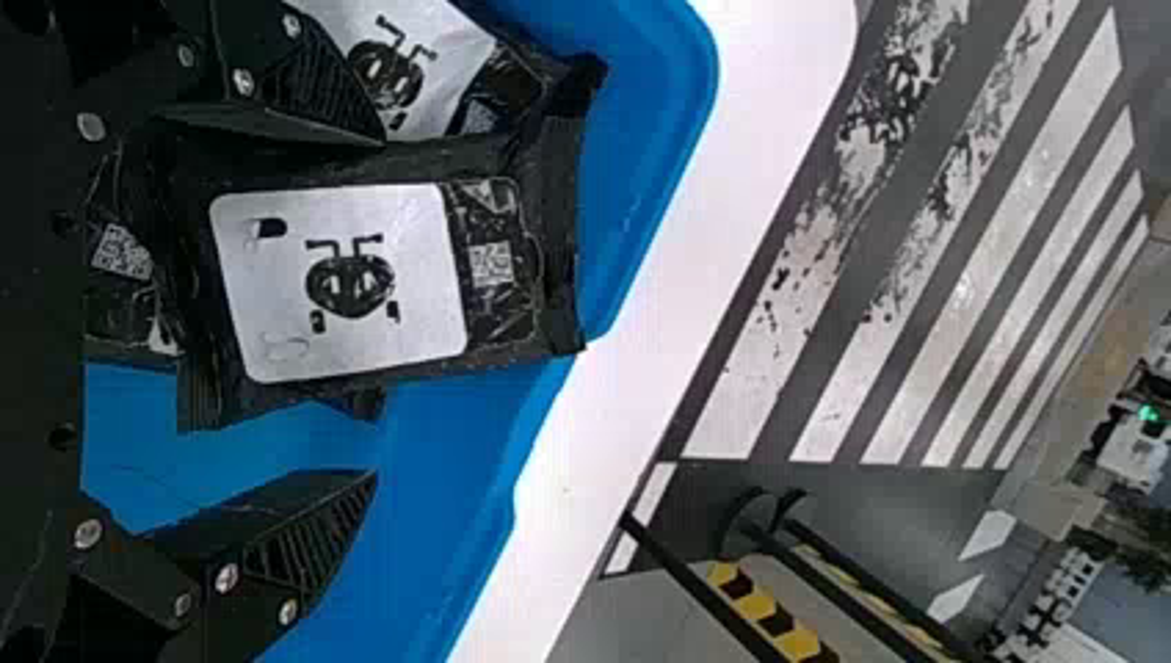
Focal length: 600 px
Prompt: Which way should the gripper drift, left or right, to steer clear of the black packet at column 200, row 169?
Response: right

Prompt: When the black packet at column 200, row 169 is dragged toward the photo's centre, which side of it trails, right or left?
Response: left

